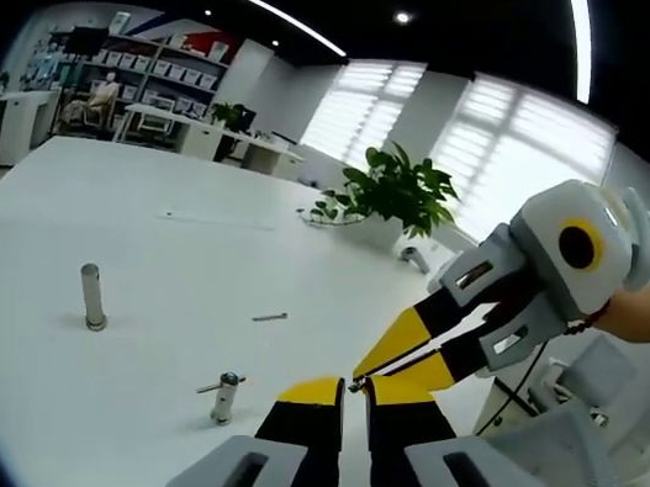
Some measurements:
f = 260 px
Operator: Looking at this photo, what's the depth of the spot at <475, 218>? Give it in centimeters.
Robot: I'd estimate 215.0 centimeters.
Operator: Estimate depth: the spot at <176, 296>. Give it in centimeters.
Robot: Depth: 28.1 centimeters.
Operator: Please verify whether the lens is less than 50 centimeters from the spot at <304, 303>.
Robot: yep
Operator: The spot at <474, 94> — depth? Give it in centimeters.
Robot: 220.4 centimeters, roughly.
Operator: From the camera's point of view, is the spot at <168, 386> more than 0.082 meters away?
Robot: yep
